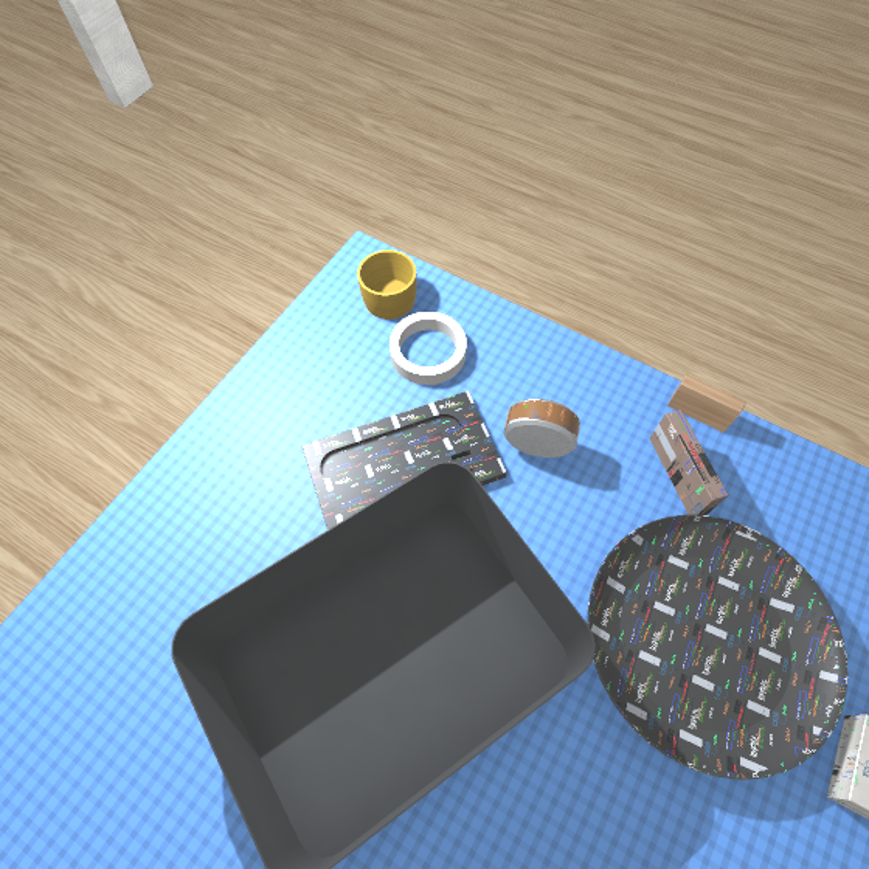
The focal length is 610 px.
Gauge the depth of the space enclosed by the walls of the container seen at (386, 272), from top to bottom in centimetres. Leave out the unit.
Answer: 5.2
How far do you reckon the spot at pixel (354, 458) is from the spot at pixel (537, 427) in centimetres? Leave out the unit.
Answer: 22.3
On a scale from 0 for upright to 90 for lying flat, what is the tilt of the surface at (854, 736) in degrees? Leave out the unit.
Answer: 1
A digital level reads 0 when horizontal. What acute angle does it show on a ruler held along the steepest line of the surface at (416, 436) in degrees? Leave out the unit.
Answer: 0
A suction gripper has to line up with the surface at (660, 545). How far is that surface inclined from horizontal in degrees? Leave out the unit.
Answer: 26
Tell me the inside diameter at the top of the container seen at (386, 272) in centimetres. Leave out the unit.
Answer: 7.1
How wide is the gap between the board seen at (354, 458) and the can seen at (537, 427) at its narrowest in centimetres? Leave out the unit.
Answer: 1.7
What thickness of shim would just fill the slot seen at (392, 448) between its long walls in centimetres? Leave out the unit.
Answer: 4.6
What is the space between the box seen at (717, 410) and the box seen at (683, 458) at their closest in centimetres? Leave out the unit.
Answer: 4.0
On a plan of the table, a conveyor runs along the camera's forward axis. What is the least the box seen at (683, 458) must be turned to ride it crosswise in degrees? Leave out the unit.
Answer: 73
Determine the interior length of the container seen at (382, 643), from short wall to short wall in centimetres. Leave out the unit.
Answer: 31.4
